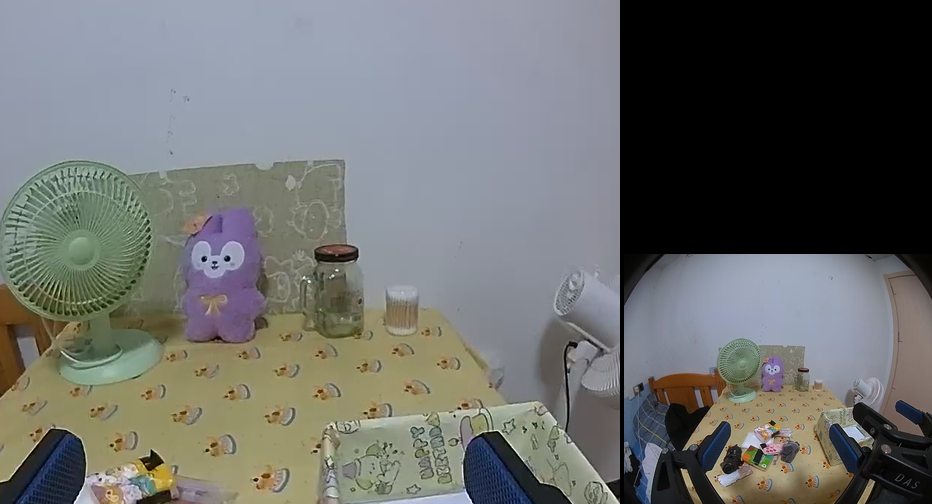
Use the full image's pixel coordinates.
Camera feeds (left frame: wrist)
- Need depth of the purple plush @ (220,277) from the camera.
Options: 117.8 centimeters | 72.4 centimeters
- 72.4 centimeters
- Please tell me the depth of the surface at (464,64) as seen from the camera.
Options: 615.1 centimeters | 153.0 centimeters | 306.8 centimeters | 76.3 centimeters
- 76.3 centimeters
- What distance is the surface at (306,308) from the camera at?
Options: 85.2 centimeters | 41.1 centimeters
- 85.2 centimeters
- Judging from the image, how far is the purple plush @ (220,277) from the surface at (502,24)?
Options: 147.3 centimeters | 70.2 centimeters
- 70.2 centimeters
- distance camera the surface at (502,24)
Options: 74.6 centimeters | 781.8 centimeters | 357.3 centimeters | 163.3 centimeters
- 74.6 centimeters
